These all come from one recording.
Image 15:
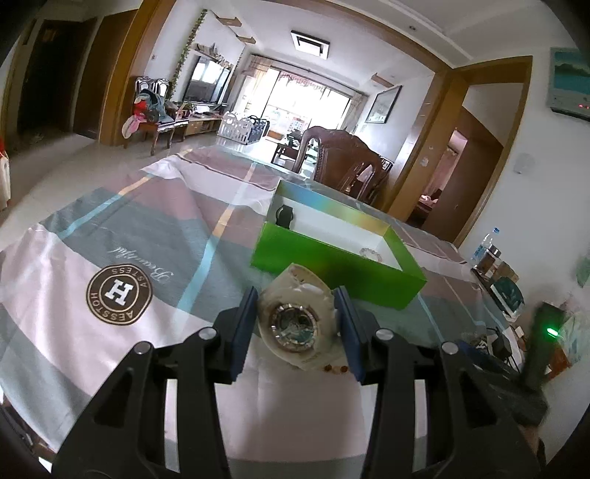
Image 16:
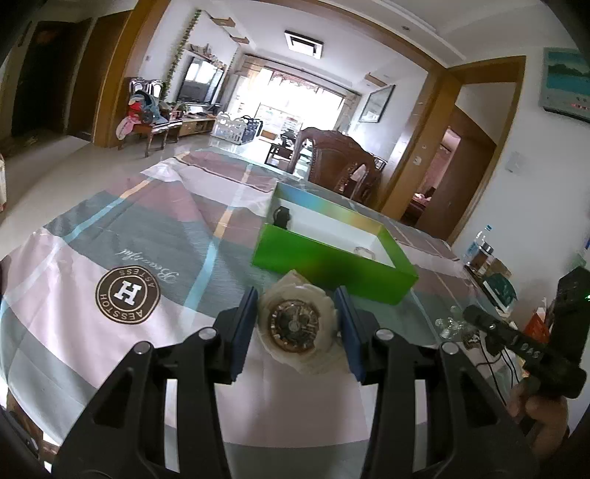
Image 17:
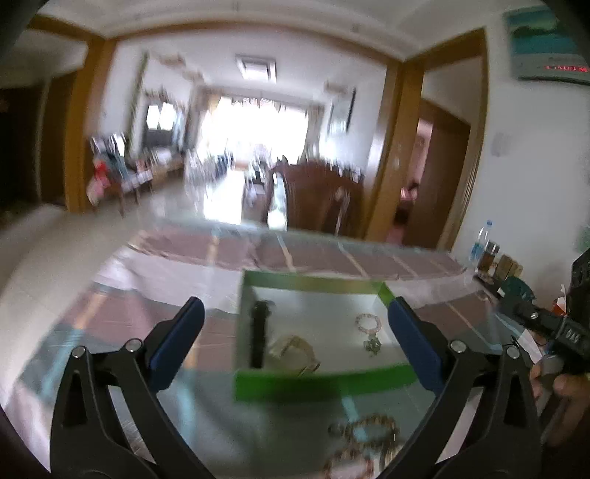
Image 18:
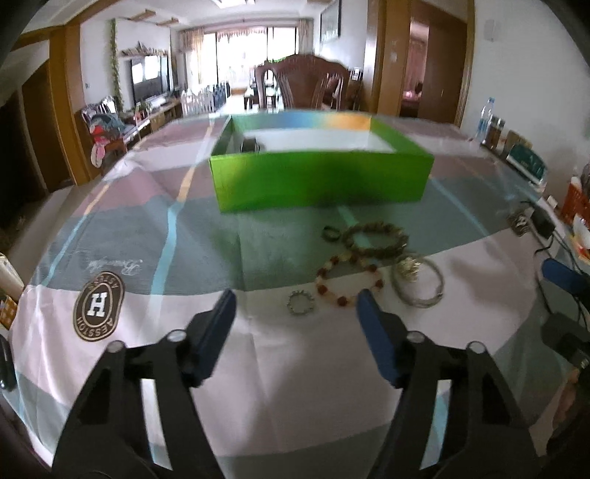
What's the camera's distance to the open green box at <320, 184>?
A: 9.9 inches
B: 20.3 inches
A: 9.9 inches
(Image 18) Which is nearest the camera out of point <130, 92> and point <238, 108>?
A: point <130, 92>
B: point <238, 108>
A: point <130, 92>
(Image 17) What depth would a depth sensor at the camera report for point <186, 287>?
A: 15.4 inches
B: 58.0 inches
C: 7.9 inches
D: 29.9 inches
A: 15.4 inches
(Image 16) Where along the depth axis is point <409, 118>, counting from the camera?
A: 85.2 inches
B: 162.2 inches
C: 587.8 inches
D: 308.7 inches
A: 85.2 inches
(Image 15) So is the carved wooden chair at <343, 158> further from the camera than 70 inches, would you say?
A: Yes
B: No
B: No
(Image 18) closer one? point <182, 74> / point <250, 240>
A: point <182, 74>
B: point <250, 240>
B: point <250, 240>
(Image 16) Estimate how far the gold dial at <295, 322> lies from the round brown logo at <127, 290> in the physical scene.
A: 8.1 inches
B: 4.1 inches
A: 8.1 inches
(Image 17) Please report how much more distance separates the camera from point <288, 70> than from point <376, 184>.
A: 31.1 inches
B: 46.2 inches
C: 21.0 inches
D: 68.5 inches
B: 46.2 inches
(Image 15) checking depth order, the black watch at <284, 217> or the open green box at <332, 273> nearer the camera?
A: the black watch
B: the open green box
B: the open green box
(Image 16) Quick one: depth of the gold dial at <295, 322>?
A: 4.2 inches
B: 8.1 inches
A: 4.2 inches
